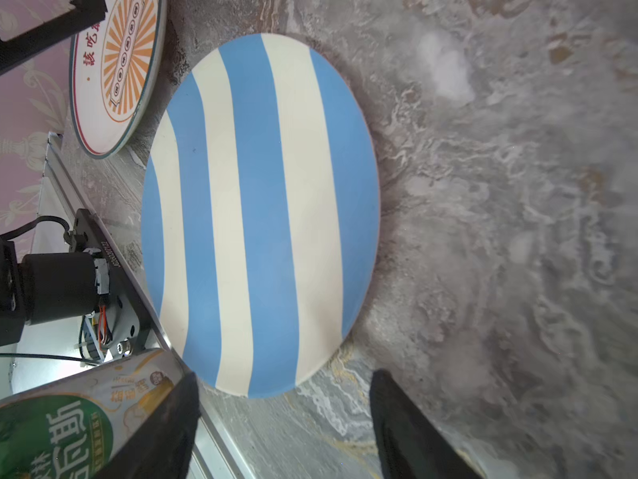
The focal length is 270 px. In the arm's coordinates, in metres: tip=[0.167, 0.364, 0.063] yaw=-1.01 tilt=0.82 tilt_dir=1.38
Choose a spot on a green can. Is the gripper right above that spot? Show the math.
Green can: pixel (42, 431)
Where the gripper would land: (330, 353)
Gap right in the image ≈ -0.131 m
Gap up in the image ≈ -0.044 m
Image right, in the arm's axes = (cos(yaw), sin(yaw)) = (cos(-1.01), sin(-1.01)) = (0.532, -0.847)
Image up, in the arm's axes = (-sin(yaw), cos(yaw)) = (0.847, 0.532)
Move = gap right * image right + gap up * image up = -0.131 * (0.532, -0.847) + (-0.044) * (0.847, 0.532) = (-0.107, 0.088) m
Goal = tip + move = (0.167, 0.364) + (-0.107, 0.088) = (0.060, 0.452) m
Distance to move = sqrt((-0.107)^2 + 0.088^2) = 0.139 m
Lined up (within 0.02 m)? 0.139 >= 0.02, so no
